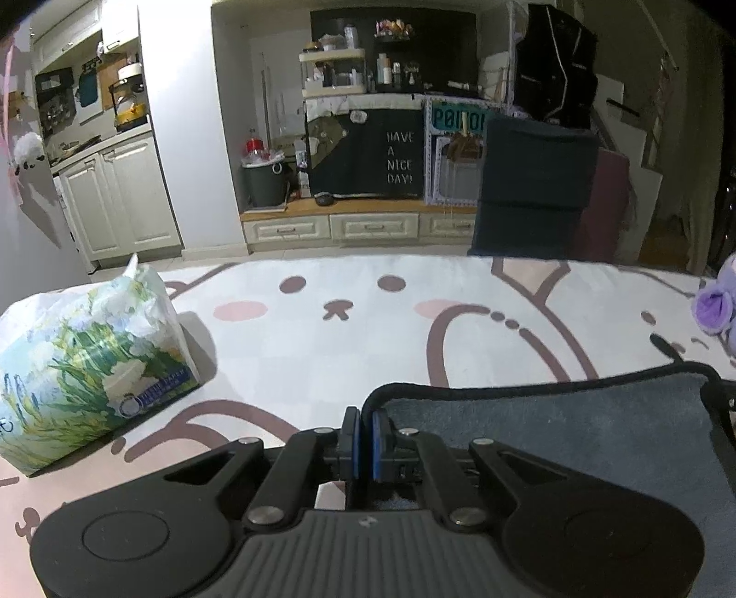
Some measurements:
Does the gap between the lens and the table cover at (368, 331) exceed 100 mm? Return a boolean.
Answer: True
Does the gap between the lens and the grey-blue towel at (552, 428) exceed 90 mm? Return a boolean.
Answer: True
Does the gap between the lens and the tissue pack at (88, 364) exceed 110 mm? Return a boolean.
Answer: True
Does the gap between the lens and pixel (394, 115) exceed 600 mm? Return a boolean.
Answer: True
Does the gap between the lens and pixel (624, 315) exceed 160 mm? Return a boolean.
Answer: True
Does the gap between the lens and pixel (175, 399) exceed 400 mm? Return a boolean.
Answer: False
